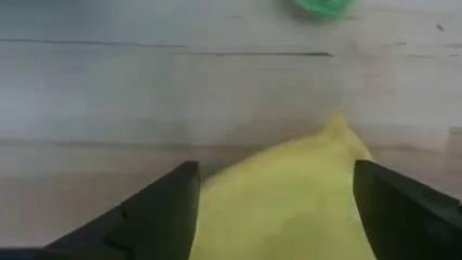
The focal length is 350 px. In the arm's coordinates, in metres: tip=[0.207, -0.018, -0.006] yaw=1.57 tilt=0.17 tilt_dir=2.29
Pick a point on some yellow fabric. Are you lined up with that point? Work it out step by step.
Yellow fabric: at (281, 251)
Going straight down, the gripper lands at: (276, 169)
Offset right in the image: about 0.002 m
Offset up in the image: about -0.029 m
Image right, in the arm's axes = (cos(yaw), sin(yaw)) = (cos(1.57), sin(1.57)) = (0.001, 1.000)
Image up, in the arm's axes = (-sin(yaw), cos(yaw)) = (-1.000, 0.001)
Move = offset right * image right + offset up * image up = 0.002 * (0.001, 1.000) + (-0.029) * (-1.000, 0.001) = (0.029, 0.002) m
Goal = tip + move = (0.207, -0.018) + (0.029, 0.002) = (0.236, -0.016) m
Length of the move = sqrt(0.029^2 + 0.002^2) = 0.029 m
Lined up (within 0.02 m)? 0.029 >= 0.02, so no
